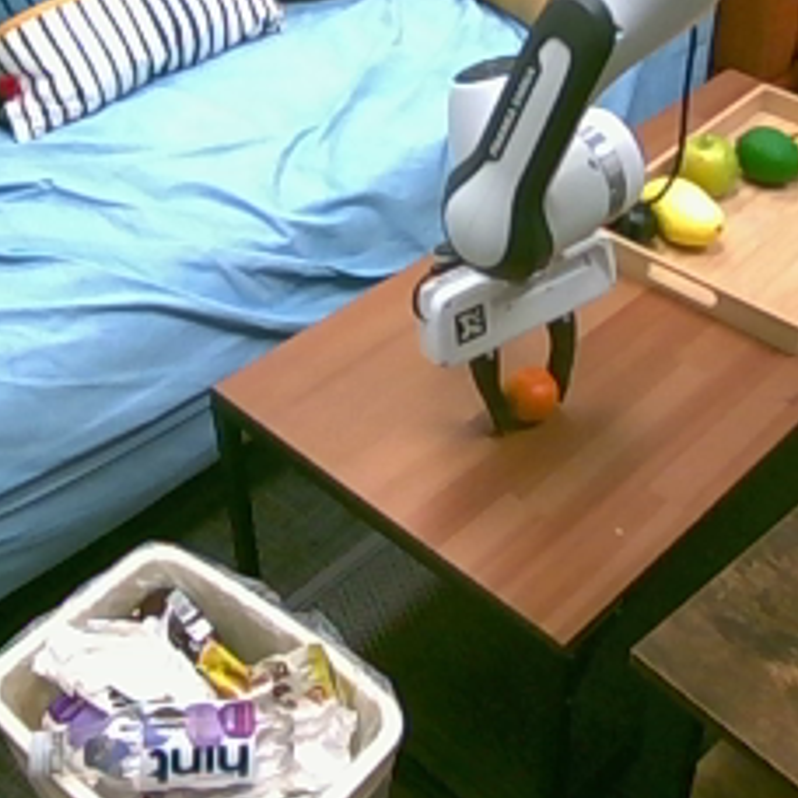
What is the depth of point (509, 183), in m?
1.027
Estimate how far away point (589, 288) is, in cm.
127.9
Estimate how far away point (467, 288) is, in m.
1.198
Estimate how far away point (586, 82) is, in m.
0.962
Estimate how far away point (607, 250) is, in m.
1.268
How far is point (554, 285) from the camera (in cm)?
125.3
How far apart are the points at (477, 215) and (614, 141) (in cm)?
13.5
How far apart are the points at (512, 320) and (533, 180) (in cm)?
25.4
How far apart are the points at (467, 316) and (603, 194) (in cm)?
19.5
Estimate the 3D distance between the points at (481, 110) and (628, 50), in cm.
20.4
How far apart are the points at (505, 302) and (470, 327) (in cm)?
4.0
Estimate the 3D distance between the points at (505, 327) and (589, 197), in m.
0.206
